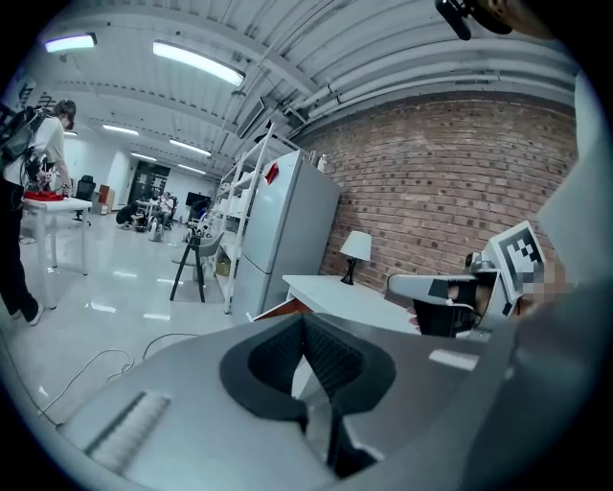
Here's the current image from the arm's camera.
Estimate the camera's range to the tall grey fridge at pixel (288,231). Approx. 96.0 cm
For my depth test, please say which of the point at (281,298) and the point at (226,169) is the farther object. The point at (226,169)
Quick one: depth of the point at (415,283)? Approx. 13.0 cm
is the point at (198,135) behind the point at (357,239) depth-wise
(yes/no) Yes
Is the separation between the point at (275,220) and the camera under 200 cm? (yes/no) Yes
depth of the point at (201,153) Approx. 326.7 cm
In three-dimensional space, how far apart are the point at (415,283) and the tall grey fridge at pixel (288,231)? Approx. 87.0 cm
